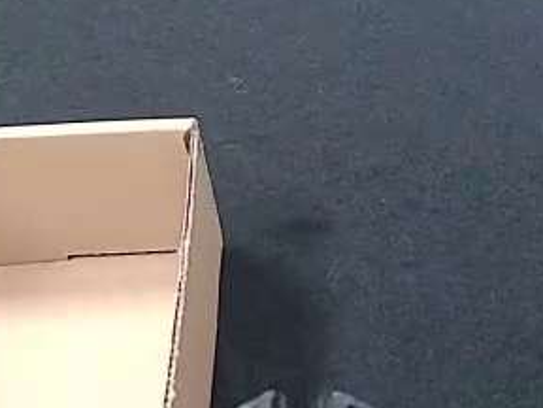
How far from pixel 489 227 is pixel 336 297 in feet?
0.174

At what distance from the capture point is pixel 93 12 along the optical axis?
1.192 feet

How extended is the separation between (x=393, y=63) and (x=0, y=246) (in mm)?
150

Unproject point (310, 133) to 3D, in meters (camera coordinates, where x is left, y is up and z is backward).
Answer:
(-0.013, 0.024, -0.300)

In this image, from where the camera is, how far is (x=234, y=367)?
9.43 inches

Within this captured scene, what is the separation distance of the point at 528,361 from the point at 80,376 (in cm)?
12.6

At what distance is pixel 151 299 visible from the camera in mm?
260

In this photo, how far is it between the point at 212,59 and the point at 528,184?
13.1cm

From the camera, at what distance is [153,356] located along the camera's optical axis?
0.810 feet

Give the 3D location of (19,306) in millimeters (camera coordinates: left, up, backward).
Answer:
(76, -31, -266)

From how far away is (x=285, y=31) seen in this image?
0.339 metres

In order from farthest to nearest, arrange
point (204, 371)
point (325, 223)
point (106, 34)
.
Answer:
point (106, 34)
point (325, 223)
point (204, 371)

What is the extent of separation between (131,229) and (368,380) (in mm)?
87

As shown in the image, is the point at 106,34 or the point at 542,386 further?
the point at 106,34

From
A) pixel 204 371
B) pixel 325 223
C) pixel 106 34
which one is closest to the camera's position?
pixel 204 371

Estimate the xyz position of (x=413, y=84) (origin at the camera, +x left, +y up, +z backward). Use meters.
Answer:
(-0.051, 0.043, -0.309)

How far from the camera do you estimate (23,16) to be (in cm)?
36.8

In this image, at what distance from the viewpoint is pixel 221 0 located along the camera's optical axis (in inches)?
14.10

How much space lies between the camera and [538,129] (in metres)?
0.285

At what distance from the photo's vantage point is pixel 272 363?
23.8 centimetres

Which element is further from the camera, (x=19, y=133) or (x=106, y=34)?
(x=106, y=34)

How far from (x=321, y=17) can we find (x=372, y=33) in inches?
0.89

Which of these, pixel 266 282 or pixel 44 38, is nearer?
pixel 266 282
